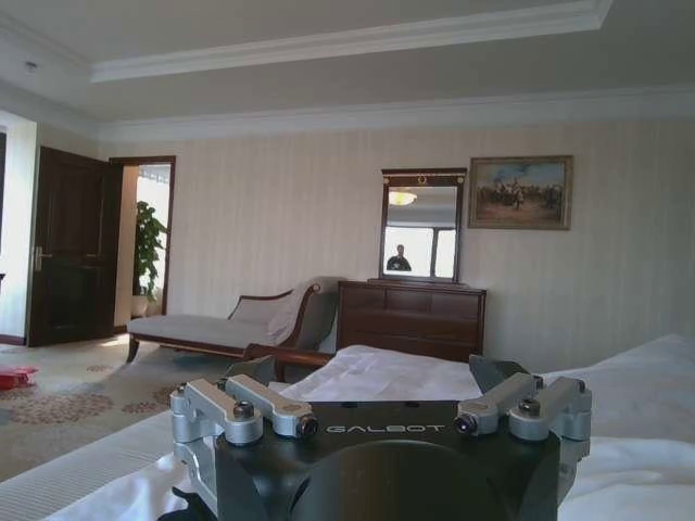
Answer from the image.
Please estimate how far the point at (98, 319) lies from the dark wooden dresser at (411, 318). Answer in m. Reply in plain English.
The distance is about 3.47 metres.
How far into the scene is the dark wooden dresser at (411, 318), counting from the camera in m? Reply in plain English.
3.30 metres from the camera.
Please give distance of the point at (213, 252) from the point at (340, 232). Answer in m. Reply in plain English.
I get 1.37 metres.
